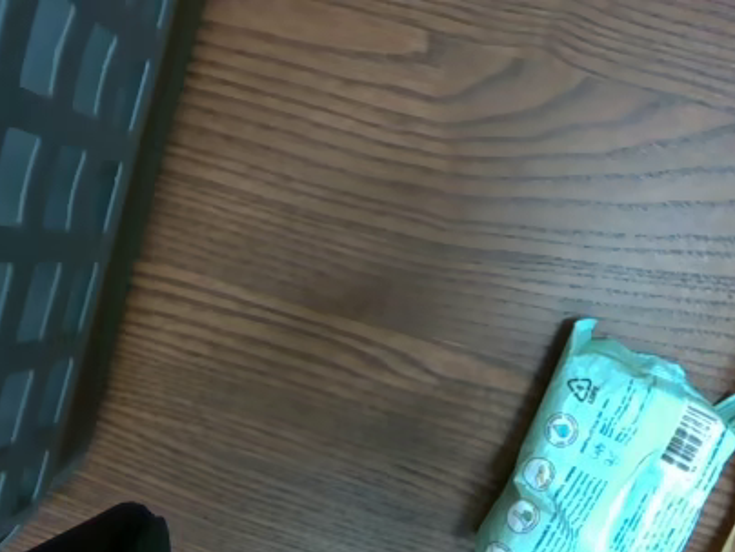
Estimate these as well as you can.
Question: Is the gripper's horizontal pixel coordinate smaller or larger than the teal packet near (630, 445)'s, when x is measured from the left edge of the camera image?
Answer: smaller

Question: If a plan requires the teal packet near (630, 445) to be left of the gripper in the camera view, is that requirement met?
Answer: no

